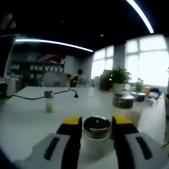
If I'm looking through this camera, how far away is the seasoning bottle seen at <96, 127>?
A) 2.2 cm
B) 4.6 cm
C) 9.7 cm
C
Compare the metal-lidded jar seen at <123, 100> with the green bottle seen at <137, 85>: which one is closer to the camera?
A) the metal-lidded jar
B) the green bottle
A
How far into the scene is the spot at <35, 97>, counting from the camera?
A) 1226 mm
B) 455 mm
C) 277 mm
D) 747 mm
B
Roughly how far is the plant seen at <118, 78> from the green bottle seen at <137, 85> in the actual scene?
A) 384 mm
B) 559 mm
A
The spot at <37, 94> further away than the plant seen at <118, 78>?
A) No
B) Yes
A
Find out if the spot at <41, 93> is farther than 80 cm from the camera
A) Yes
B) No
B
